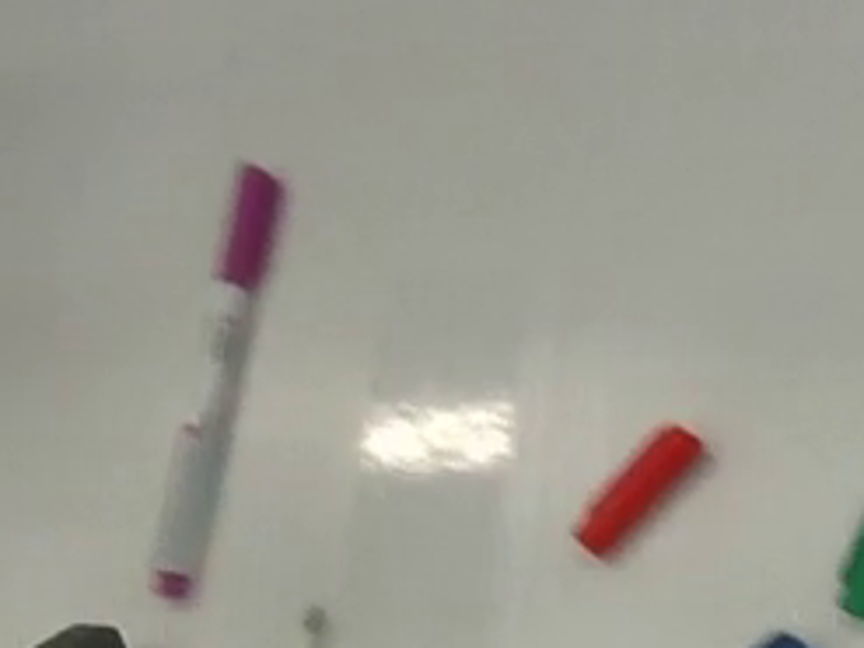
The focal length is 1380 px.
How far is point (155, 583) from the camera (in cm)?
41.5
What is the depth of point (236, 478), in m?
0.423
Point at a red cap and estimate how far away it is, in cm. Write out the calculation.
Location: (641, 488)
Edge pixels: (583, 549), (693, 432)
Size in pixels = √((693 - 583)² + (549 - 432)²) = 161 px
True size ≈ 4.3 cm
Depth = focal length · true size / size in pixels = 1380 · 4.3 / 161 = 36.9 cm
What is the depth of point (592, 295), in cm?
39.5
